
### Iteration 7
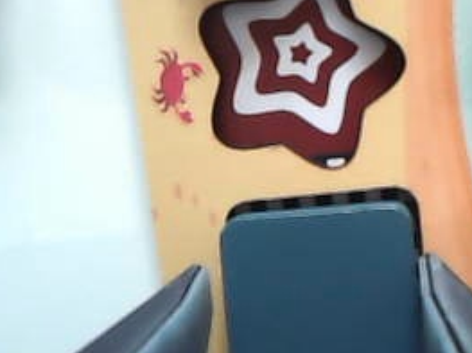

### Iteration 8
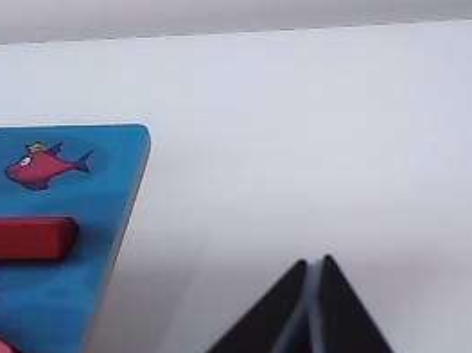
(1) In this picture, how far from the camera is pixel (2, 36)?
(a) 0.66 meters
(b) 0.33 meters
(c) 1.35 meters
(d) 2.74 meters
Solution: a
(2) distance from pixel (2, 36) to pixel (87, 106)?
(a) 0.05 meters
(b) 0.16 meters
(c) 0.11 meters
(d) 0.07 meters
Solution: b
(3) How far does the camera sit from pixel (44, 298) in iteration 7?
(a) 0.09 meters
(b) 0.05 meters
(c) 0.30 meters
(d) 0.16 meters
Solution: d
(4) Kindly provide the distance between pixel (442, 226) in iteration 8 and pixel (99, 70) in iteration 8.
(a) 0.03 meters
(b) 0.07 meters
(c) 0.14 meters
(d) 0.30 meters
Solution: d
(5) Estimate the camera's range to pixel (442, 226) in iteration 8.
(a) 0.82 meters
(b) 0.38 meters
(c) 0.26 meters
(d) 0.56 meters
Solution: b
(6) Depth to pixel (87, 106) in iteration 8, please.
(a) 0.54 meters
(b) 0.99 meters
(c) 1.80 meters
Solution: a
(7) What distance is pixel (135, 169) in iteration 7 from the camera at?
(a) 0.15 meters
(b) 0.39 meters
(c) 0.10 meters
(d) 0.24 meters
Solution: a
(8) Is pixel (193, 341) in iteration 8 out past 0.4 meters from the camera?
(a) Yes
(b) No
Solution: b
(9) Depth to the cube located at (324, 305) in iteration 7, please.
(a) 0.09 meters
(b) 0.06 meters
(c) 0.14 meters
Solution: c
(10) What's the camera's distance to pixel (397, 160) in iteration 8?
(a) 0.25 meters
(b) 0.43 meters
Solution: b
